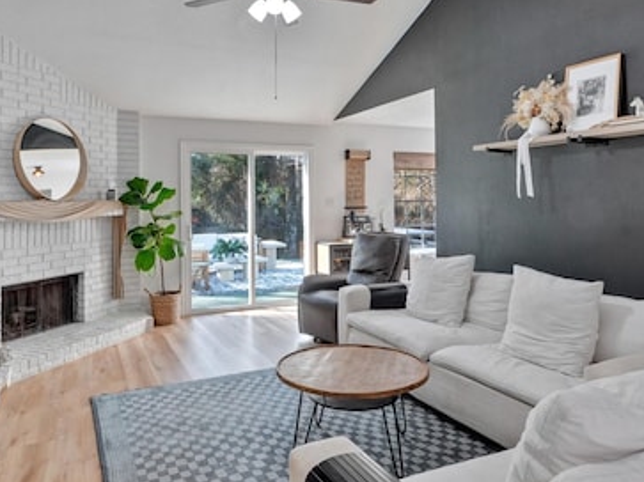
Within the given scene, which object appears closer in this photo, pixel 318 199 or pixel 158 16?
pixel 158 16

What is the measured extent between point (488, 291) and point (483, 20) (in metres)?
2.09

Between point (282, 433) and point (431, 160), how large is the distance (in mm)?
5185

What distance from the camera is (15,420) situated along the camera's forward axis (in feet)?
10.5

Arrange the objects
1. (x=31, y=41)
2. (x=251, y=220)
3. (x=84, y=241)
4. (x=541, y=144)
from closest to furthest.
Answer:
(x=541, y=144) < (x=31, y=41) < (x=84, y=241) < (x=251, y=220)

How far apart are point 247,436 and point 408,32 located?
3774 mm

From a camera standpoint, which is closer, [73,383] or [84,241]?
[73,383]

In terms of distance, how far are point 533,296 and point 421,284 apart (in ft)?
3.25

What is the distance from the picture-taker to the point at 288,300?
21.6ft

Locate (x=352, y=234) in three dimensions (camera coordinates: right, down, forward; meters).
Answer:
(0.37, -0.11, 6.73)

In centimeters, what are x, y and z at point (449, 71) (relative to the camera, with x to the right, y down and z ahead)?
(108, -146, 435)

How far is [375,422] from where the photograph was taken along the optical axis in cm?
320

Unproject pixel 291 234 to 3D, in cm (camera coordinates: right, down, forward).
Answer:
(-40, -10, 654)

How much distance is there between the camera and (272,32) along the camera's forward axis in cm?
447

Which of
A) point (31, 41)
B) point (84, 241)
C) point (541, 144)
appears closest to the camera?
point (541, 144)

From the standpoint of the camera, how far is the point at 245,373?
4.05 meters

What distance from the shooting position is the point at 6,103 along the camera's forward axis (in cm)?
407

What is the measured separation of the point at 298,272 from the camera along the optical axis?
6.65 m

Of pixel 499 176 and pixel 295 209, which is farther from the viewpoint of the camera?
pixel 295 209

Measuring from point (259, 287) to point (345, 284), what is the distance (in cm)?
181

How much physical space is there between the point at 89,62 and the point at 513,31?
11.8ft

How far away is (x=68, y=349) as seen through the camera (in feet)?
14.1

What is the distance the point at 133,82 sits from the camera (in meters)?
4.84
